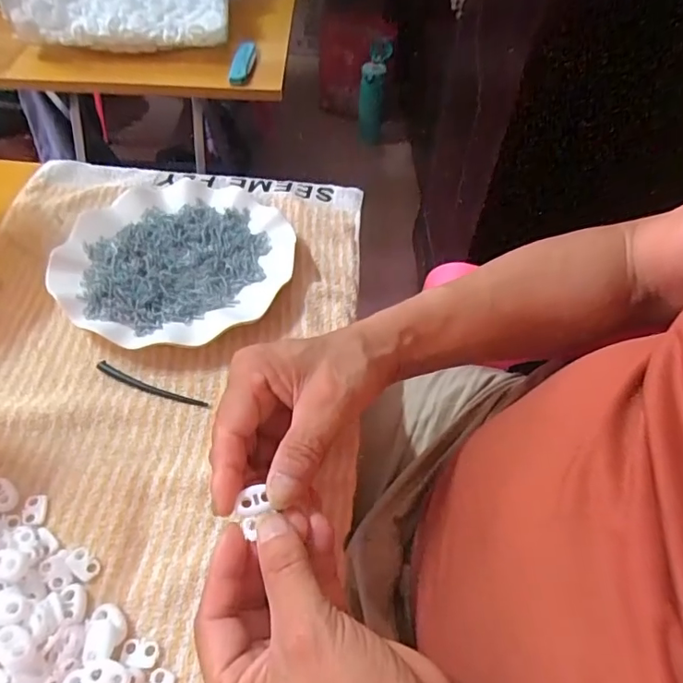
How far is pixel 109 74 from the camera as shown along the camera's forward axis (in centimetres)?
66.3

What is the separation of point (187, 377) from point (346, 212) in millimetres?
228

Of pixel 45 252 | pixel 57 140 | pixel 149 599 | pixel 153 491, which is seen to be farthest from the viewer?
pixel 57 140

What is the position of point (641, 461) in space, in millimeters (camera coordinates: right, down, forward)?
(133, 54, 234)

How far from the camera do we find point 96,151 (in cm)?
129.7

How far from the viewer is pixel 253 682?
0.720 ft

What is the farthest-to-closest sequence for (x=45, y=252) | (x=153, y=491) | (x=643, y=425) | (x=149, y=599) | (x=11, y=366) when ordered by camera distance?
1. (x=45, y=252)
2. (x=11, y=366)
3. (x=153, y=491)
4. (x=149, y=599)
5. (x=643, y=425)

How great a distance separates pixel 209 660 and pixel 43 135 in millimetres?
1224

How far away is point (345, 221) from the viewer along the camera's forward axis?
49.7 cm

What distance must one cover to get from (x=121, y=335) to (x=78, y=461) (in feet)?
0.297

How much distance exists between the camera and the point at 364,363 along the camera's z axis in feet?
0.967

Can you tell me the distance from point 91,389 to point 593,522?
321mm

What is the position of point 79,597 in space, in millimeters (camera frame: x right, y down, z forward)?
(-141, 138, 284)

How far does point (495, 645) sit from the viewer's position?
24.8cm

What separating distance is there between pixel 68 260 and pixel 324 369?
0.835ft

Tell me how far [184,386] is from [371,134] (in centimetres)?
134.2

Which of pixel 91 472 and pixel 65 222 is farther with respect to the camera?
pixel 65 222

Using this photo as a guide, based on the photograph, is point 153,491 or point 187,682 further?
point 153,491

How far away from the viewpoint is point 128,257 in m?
0.422

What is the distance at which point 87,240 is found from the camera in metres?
0.434

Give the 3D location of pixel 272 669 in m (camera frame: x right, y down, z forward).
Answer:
(-0.029, 0.136, 0.219)

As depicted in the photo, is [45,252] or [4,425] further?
[45,252]

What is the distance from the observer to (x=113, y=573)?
297 millimetres
